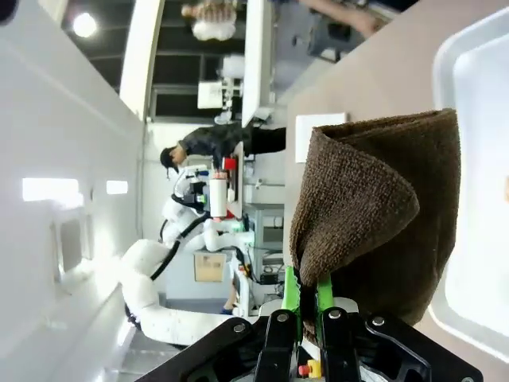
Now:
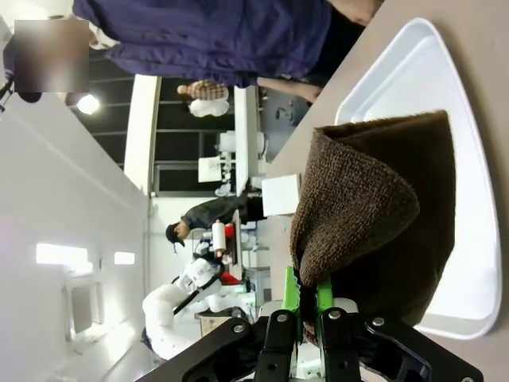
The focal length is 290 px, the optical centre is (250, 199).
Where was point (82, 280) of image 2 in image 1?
[72, 214]
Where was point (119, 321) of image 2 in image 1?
[110, 254]
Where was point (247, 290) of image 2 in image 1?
[245, 229]
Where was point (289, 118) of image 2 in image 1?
[307, 46]
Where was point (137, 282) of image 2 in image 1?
[129, 211]
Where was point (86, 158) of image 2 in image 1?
[78, 83]
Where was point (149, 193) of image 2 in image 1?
[145, 118]
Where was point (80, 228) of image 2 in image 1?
[71, 158]
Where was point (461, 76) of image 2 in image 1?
out of view
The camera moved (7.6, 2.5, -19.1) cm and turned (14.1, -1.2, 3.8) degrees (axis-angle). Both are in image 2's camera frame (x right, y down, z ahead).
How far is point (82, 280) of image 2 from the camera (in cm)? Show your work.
Same point in image 1: (72, 214)
Lens distortion: too large to triangulate
Depth ≈ 269.1 cm
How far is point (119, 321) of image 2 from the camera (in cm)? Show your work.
Same point in image 1: (110, 254)
Lens distortion: too large to triangulate
Depth ≈ 351.4 cm
